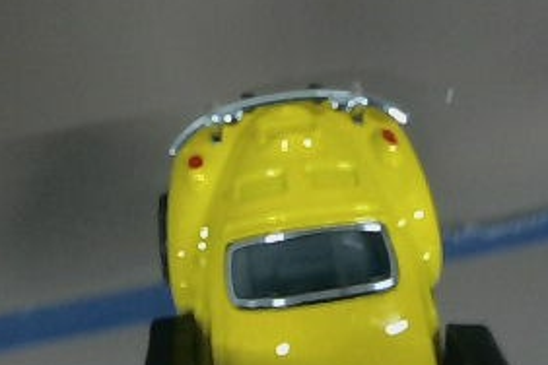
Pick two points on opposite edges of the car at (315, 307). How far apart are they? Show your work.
Actual size: about 3.7 cm
Opposite edges: (194, 318), (432, 298)
Apparent size = sqrt((432 - 194)^2 + (318 - 298)^2) = 239 px
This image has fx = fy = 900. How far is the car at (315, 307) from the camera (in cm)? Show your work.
Depth = focal length * actual size / apparent size = 900 * 3.7 / 239 = 13.9 cm
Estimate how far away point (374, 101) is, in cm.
20.5
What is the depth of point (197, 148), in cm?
15.2
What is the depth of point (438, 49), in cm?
20.5
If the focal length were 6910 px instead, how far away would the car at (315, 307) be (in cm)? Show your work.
Depth = focal length * actual size / apparent size = 6910 * 3.7 / 239 = 107.0 cm
